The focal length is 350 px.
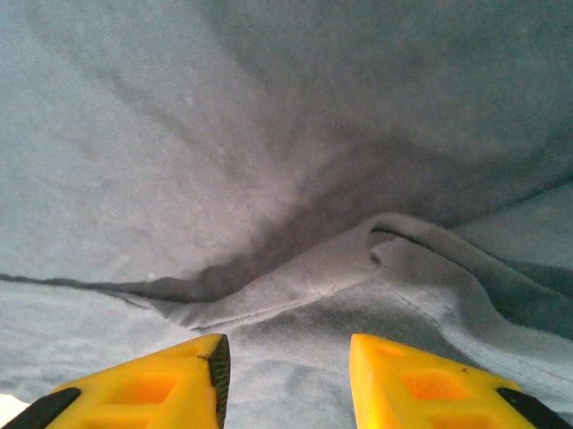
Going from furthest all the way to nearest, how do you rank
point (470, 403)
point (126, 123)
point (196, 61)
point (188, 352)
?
1. point (126, 123)
2. point (196, 61)
3. point (188, 352)
4. point (470, 403)

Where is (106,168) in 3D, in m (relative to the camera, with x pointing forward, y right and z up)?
(0.143, -0.074, 0.020)

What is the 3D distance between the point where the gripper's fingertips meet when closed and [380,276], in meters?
0.035

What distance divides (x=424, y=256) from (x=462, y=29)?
0.059 metres

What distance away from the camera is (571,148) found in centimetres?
8.4

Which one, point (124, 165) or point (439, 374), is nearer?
point (439, 374)

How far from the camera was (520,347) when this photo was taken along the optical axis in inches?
3.75

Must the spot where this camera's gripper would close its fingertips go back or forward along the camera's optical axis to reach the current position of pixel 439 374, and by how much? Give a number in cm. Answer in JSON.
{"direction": "back", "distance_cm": 2.3}

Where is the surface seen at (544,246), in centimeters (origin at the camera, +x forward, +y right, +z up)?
(9.3, 6.9, -0.7)

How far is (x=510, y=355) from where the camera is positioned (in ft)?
0.315

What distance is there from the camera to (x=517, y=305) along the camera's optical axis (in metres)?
0.102

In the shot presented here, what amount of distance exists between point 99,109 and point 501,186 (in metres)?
0.136

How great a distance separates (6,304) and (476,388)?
0.284m

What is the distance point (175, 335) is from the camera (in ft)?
0.576

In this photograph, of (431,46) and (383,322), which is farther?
(383,322)

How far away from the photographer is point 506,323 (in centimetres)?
9.7

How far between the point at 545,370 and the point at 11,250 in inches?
10.03

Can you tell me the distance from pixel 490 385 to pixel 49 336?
0.870 ft

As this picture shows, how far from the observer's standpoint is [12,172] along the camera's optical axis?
0.547 ft

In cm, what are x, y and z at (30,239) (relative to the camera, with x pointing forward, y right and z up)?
(18.9, -13.9, -1.2)

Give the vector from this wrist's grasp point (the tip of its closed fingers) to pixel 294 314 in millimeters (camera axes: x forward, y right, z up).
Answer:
(26, 2, 3)

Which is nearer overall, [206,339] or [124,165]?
[206,339]

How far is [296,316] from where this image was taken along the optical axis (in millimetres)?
119

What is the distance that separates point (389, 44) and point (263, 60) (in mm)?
35

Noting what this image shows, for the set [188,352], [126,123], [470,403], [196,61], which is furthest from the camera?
[126,123]

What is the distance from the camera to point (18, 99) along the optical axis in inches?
5.65

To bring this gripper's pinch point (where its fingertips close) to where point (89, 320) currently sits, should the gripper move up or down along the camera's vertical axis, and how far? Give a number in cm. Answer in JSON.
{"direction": "down", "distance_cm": 2.5}
